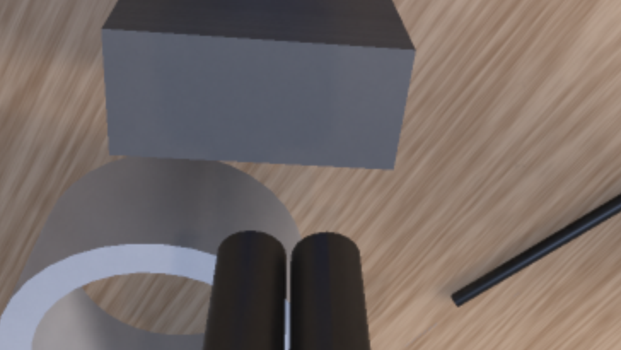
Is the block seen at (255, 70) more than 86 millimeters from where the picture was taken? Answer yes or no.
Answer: yes
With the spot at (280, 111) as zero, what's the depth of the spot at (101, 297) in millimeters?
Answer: 96 millimeters
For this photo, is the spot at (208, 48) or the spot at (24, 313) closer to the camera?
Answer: the spot at (208, 48)
